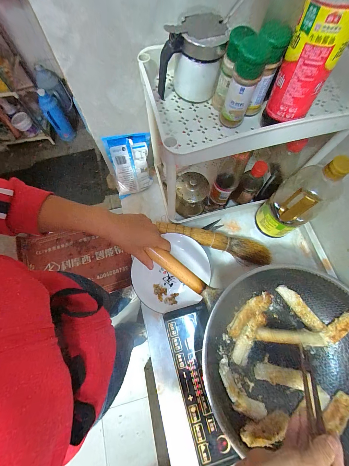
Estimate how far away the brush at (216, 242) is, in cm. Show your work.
Edge pixels: (157, 221), (271, 260)
Physical size across the line of sight ≈ 32.0 cm
Size in pixels = √((271 − 157)² + (260 − 221)²) = 120 px
Focal length ≈ 200 px
Depth = focal length × physical size ÷ size in pixels = 200 × 32.0 ÷ 120 = 53.3 cm
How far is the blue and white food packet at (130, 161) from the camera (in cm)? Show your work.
Edge pixels: (127, 134), (127, 195)
Physical size across the line of sight ≈ 17.0 cm
Size in pixels = 195 − 134 = 61 px
Depth = focal length × physical size ÷ size in pixels = 200 × 17.0 ÷ 61 = 55.7 cm
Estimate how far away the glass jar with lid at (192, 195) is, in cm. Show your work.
Edge pixels: (192, 171), (192, 217)
Physical size across the line of sight ≈ 11.6 cm
Size in pixels = 217 − 171 = 46 px
Depth = focal length × physical size ÷ size in pixels = 200 × 11.6 ÷ 46 = 50.4 cm
